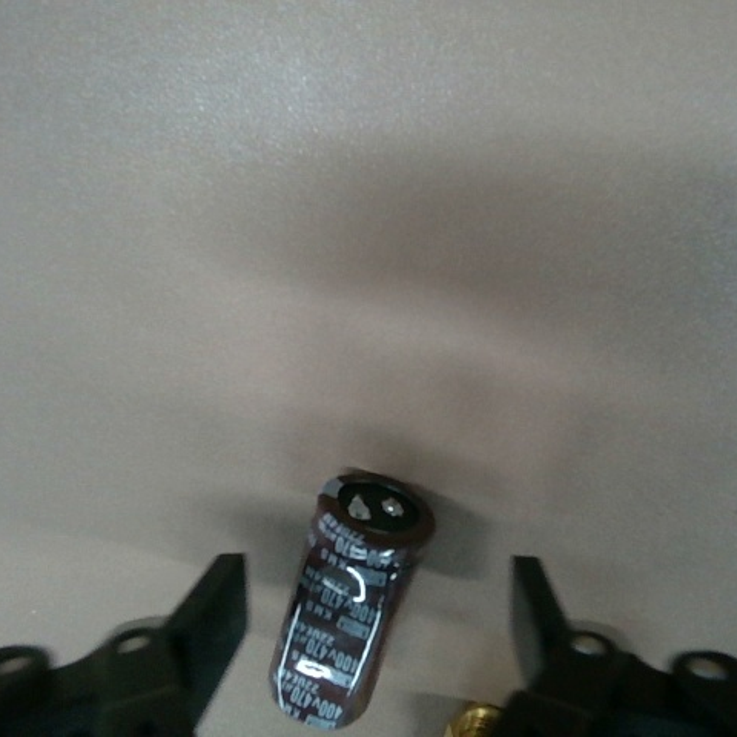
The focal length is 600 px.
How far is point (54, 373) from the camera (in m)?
0.158
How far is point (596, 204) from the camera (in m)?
0.135
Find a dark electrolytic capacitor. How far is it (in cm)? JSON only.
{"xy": [370, 530], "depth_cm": 13.9}
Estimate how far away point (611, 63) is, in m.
0.126
